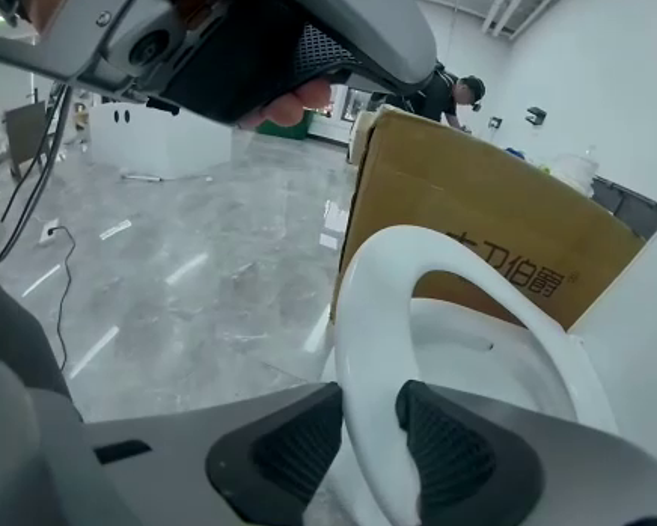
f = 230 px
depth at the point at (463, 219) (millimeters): 434
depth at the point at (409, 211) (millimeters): 479
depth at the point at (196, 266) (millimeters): 905
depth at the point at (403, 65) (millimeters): 73
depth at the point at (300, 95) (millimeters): 101
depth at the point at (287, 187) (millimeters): 1741
